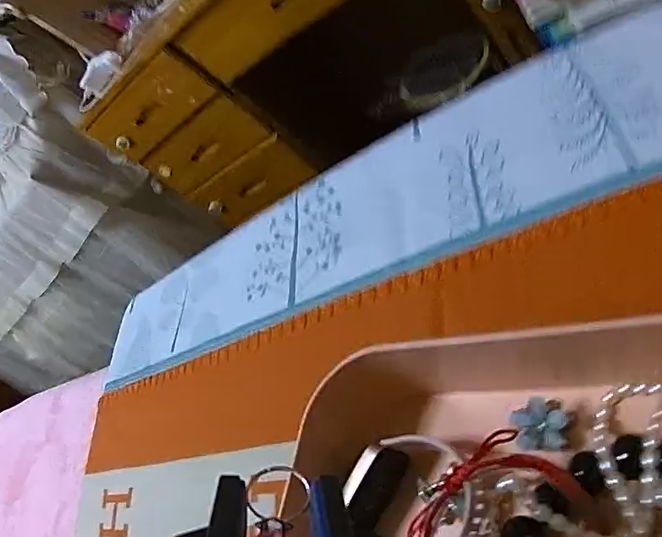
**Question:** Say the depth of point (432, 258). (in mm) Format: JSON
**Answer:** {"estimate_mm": 258}

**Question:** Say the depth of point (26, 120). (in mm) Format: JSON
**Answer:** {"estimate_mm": 1121}

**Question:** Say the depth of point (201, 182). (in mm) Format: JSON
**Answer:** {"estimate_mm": 1240}

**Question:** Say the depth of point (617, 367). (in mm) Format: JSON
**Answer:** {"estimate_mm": 150}

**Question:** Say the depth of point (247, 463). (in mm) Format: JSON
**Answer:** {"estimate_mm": 266}

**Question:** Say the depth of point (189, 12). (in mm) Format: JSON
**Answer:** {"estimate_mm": 872}

